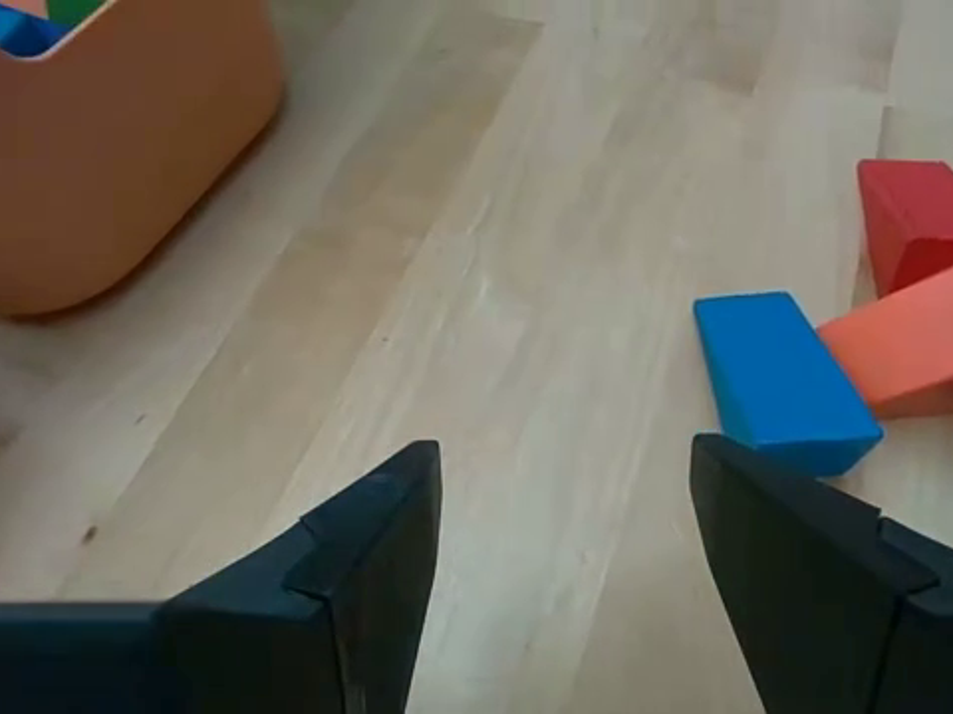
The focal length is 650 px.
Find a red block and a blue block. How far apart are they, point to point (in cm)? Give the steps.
Red block: at (934, 227), depth ≈ 18.2 cm
Blue block: at (793, 407), depth ≈ 16.4 cm
Offset in the image plane ≈ 7.0 cm
Depth offset = 18.2 - 16.4 = 1.8 cm
Total distance = √(offset in the image plane² + depth offset²) = √(7.0² + 1.8²) = 7.2 cm
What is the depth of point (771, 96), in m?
0.245
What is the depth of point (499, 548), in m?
0.172
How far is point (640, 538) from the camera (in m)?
0.170
